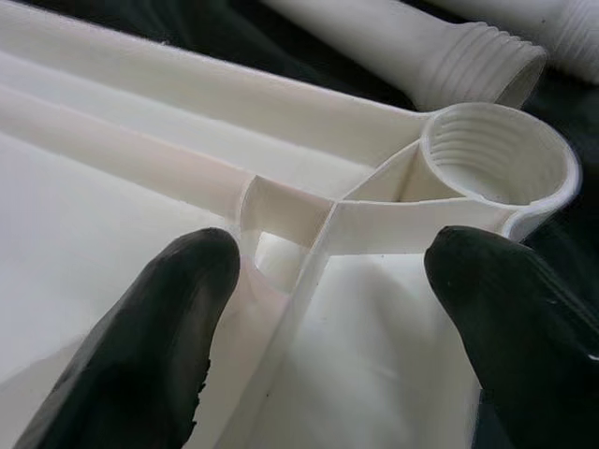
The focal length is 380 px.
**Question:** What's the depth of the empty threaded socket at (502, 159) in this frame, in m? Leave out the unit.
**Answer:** 0.150

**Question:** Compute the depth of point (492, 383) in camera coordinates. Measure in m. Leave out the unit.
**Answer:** 0.076

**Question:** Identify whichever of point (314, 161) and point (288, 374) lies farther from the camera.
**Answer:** point (314, 161)

